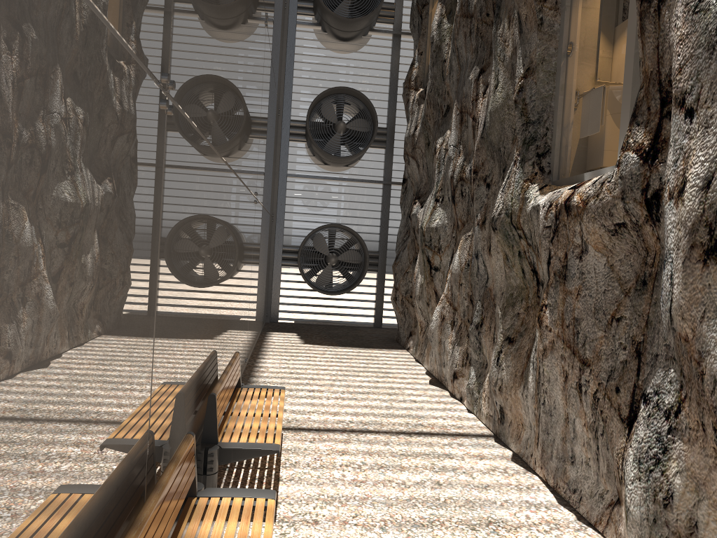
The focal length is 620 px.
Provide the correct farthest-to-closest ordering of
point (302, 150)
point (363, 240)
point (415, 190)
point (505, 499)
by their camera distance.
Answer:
point (302, 150), point (363, 240), point (415, 190), point (505, 499)

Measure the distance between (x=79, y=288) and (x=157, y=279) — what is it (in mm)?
1057

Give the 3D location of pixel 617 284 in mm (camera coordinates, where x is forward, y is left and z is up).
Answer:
(4391, -1829, -111)

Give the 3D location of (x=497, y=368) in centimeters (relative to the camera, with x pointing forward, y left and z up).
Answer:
(642, -144, -103)

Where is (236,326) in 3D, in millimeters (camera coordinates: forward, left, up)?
(7096, 1396, -660)

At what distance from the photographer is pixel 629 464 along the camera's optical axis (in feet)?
12.4

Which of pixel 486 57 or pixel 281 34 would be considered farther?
pixel 281 34

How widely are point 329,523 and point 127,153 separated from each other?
9.73ft

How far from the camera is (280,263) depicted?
15.1 metres

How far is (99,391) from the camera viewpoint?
2.13 meters

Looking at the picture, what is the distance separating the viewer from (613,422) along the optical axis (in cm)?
422

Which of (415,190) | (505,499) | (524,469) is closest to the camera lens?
(505,499)

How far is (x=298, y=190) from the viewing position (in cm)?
1502

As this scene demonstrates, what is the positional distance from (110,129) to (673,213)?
9.87 feet

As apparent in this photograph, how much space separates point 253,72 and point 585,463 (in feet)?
18.0

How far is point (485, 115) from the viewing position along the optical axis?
7.53 meters

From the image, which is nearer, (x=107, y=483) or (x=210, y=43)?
(x=107, y=483)

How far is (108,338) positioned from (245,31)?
4698mm

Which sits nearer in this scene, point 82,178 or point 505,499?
point 82,178

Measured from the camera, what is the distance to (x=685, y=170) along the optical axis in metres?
3.43

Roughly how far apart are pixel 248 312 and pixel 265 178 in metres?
2.89

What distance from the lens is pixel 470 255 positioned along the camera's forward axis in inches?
318

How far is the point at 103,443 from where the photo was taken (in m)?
2.22
